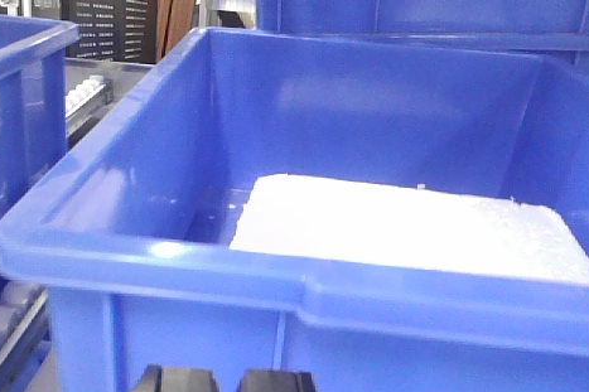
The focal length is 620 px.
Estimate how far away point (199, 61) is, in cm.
57.7
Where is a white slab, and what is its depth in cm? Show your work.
Pixel: (413, 227)
Edges: (242, 209), (579, 243)
Size in pixels = sqrt((579 - 242)^2 + (243 - 209)^2) = 339 px
Real size: about 23.5 cm
Depth = focal length * real size / size in pixels = 620 * 23.5 / 339 = 43.0 cm
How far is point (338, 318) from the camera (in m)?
0.196
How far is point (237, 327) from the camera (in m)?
0.229
